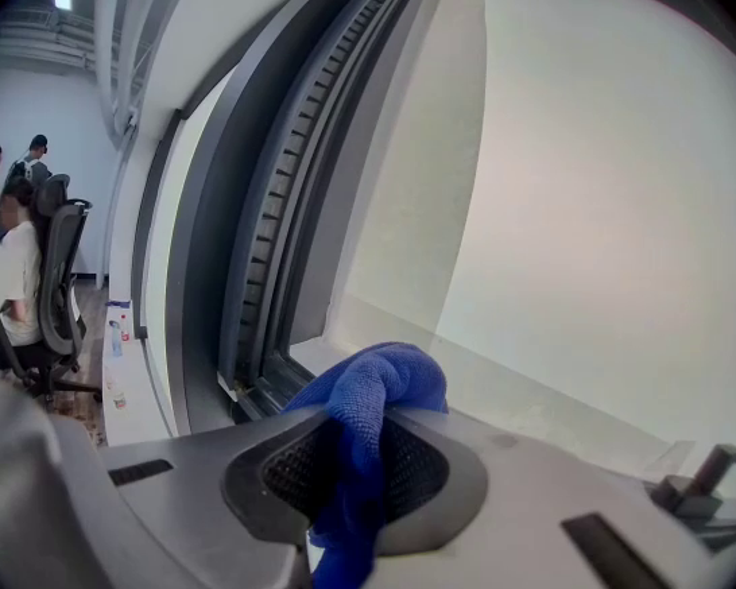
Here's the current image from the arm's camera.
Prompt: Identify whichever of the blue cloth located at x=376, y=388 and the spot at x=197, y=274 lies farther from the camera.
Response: the spot at x=197, y=274

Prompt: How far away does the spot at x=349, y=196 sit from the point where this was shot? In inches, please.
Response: 5.9 in

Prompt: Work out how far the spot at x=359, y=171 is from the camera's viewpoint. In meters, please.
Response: 0.149 m

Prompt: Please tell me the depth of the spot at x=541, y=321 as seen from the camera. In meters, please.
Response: 0.110 m

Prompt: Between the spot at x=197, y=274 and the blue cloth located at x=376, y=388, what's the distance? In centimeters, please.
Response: 13.4 cm

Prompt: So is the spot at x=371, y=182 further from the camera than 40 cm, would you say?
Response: no

